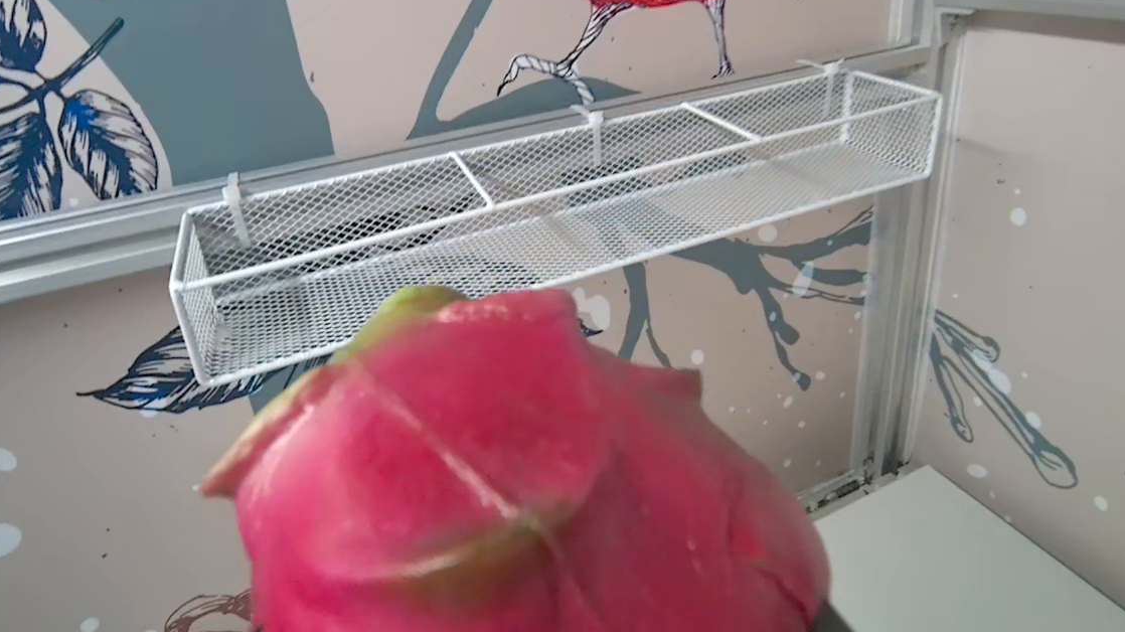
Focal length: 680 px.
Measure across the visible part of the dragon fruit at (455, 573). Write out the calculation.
Real size ≈ 6.7 cm
Edges: (254, 573), (827, 573)
Size in pixels = 827 − 254 = 573 px
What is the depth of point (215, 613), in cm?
47.0
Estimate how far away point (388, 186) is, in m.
0.382
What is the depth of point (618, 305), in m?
0.529
